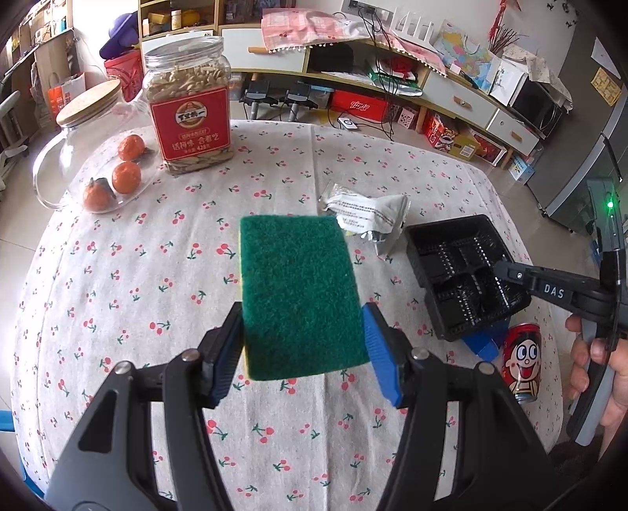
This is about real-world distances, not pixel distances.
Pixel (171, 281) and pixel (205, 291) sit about 3.4 centimetres from each other.
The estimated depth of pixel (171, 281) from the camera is 18.6 centimetres.
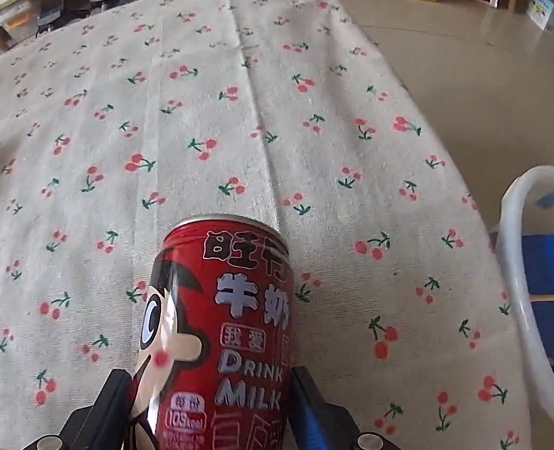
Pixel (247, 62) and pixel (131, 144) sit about 9.4 centimetres from each other.
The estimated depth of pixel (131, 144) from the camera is 19.0 centimetres.
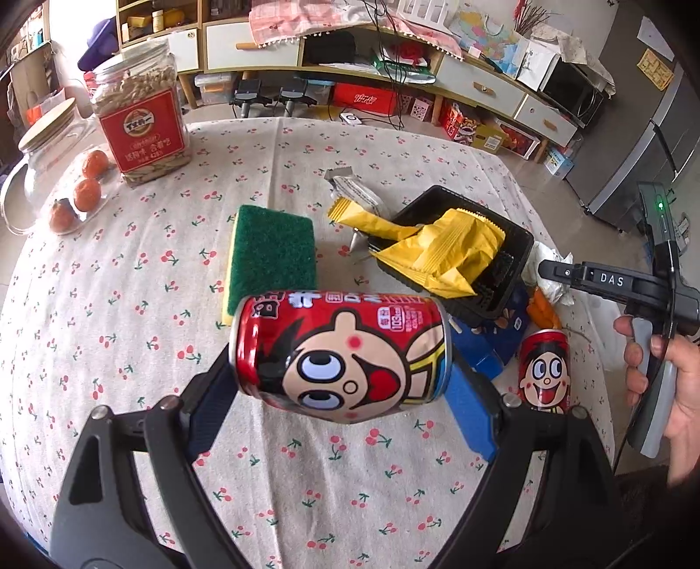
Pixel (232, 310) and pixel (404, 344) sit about 10.0 centimetres from each other.
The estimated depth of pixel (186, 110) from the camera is 88.3 centimetres.
